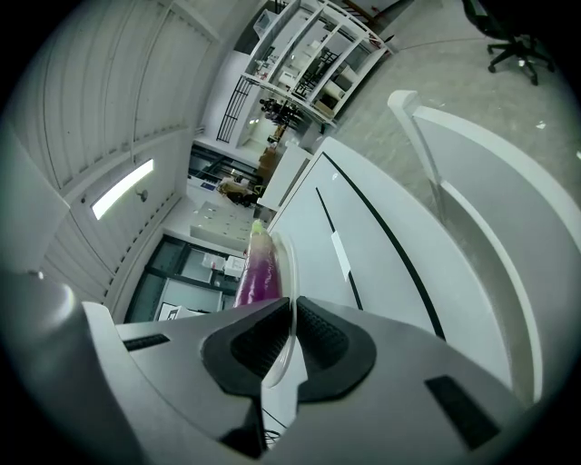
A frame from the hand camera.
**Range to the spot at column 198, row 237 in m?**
~2.57 meters

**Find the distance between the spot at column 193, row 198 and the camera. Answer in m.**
~3.09 meters

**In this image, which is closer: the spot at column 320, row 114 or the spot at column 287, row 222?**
the spot at column 287, row 222

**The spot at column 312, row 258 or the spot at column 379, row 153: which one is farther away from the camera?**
the spot at column 379, row 153

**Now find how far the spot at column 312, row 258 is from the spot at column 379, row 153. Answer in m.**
~1.33 meters

